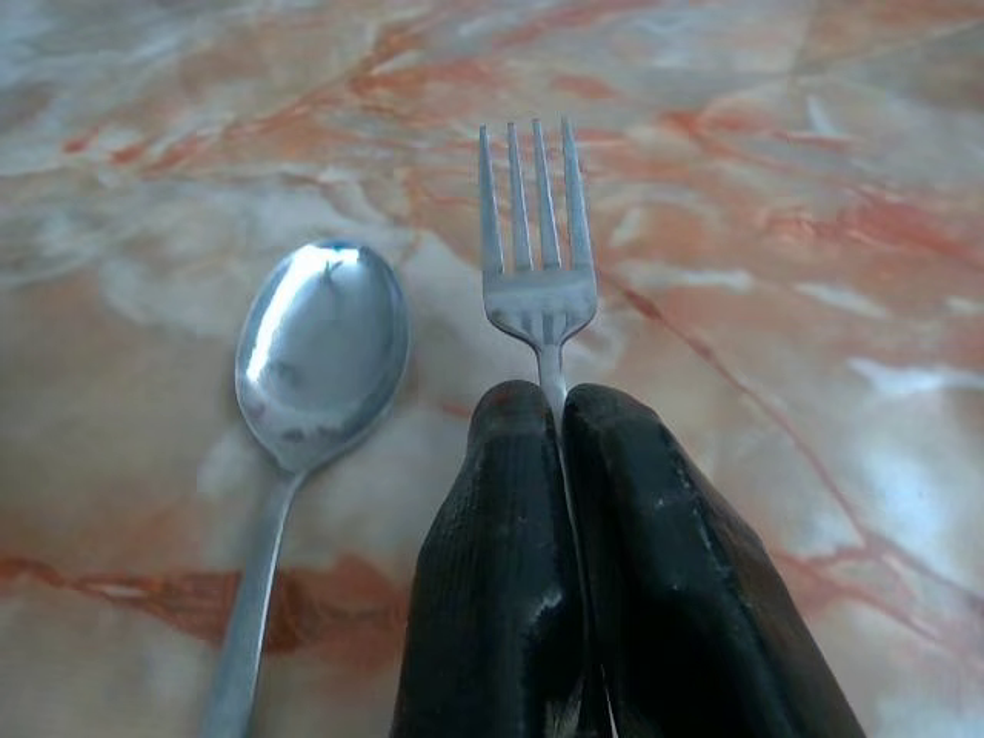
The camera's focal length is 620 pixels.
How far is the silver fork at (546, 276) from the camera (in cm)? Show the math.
Real size ≈ 2.4 cm
Edges: (483, 281), (594, 273)
Size in pixels = √((594 − 483)² + (281 − 273)²) = 111 px
Distance = focal length × real size ÷ size in pixels = 620 × 2.4 ÷ 111 = 13.4 cm
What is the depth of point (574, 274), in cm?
13.2
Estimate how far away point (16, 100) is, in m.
0.239
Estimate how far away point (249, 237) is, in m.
0.179
